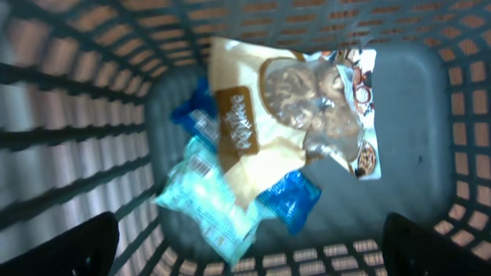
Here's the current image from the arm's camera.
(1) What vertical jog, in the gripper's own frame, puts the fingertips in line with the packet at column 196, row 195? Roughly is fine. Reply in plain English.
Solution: For the arm to point straight at the packet at column 196, row 195, its up/down shift in the gripper frame is 10 cm down.
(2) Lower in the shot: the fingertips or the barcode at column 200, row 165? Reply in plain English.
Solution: The fingertips are lower in the shot.
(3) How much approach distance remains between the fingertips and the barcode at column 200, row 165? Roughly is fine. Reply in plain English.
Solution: 16 cm from the fingertips.
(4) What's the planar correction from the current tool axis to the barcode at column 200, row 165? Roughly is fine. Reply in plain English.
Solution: Move 5 cm to the left and 7 cm down.
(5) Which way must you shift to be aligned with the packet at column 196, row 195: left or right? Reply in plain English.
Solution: The answer is left.
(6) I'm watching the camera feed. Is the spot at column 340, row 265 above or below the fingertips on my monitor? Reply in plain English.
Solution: In the picture, the spot at column 340, row 265 is below the fingertips.
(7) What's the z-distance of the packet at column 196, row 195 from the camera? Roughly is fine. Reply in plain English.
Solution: Depth: 27 cm.
